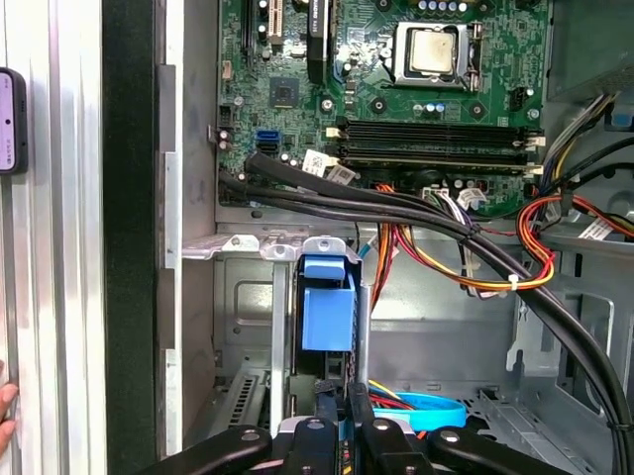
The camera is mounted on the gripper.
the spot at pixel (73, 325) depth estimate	33 centimetres
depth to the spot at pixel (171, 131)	15 centimetres
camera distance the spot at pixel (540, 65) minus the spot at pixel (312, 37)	7 centimetres
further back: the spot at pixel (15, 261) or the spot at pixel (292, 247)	the spot at pixel (15, 261)
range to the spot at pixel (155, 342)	15 centimetres
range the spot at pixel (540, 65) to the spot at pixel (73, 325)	43 centimetres
